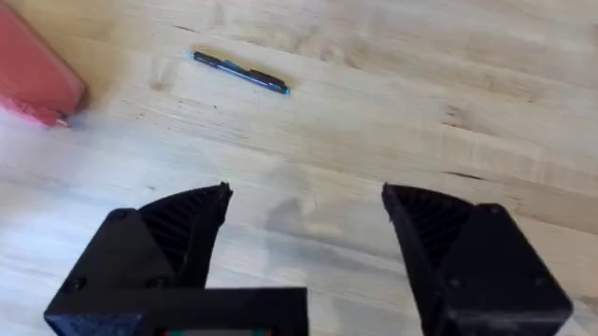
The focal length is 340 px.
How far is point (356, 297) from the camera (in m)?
0.412
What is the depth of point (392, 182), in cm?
42.9
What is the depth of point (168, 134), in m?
0.432
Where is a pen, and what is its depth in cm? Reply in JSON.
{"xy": [254, 76], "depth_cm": 43.6}
